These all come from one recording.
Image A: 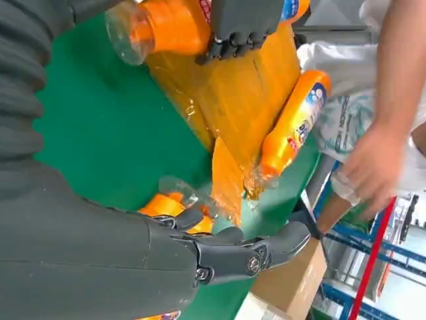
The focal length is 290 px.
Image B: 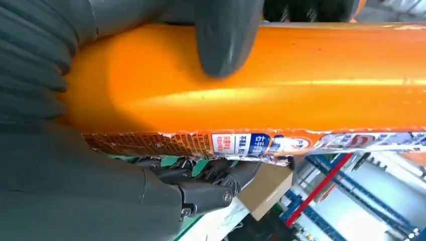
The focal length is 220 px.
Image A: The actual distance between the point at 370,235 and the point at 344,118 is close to 185.5 centimetres.
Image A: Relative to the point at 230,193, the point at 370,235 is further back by 168.5 centimetres.
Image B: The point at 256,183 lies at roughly 81.3 centimetres from the camera.
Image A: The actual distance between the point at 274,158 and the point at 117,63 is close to 34.6 centimetres.
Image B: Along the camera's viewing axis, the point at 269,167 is 83.8 centimetres out.
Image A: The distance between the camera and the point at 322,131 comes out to 80.5 centimetres.
